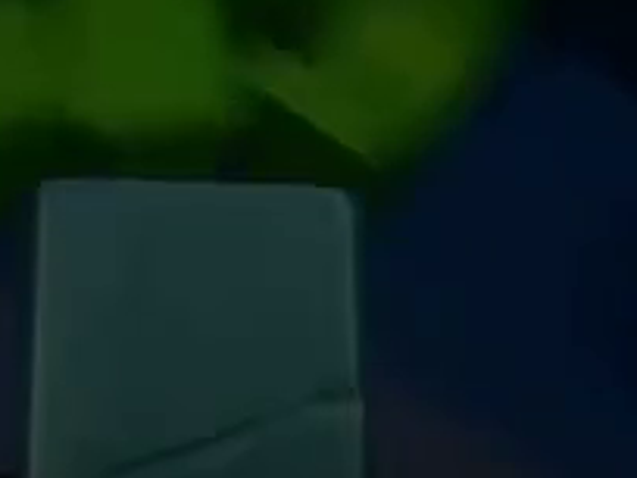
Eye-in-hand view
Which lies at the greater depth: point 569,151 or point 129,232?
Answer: point 569,151
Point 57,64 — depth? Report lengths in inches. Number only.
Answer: 7.2
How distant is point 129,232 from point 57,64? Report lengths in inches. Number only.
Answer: 4.1
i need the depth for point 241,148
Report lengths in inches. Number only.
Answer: 7.9
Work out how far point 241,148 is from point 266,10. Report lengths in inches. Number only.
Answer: 1.1
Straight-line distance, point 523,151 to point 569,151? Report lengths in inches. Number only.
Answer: 0.4
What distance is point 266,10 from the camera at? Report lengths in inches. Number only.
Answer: 8.2
